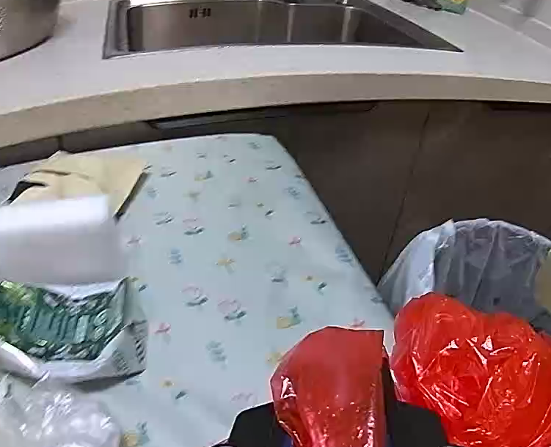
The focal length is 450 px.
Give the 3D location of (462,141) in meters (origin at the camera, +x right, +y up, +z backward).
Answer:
(0.305, 0.139, -0.694)

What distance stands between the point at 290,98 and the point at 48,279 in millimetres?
349

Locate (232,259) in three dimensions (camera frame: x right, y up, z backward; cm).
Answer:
(-3.4, -2.9, -36.2)

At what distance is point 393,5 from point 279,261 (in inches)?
32.57

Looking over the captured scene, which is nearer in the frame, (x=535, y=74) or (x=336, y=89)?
(x=336, y=89)

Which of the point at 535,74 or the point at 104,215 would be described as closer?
the point at 104,215

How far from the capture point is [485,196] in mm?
813

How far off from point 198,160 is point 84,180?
0.133 metres

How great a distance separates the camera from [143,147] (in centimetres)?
49.5

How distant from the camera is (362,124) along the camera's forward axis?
1.996ft

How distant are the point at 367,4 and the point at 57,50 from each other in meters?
0.678

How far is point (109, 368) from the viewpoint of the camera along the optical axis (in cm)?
25.3

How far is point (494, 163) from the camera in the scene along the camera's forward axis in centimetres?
75.6

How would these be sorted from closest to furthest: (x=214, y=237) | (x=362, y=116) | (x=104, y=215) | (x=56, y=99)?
(x=104, y=215) → (x=214, y=237) → (x=56, y=99) → (x=362, y=116)

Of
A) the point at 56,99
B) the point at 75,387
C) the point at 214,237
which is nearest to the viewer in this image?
the point at 75,387

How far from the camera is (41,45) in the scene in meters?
0.600

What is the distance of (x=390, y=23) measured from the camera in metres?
0.836

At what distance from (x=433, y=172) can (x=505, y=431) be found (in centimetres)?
67.2

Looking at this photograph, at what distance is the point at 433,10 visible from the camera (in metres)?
0.967

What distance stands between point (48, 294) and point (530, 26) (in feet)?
3.748

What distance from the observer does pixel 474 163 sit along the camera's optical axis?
739 mm

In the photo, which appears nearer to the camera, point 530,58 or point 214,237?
point 214,237

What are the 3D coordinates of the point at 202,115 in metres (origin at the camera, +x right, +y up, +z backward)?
(-0.087, 0.126, -0.514)
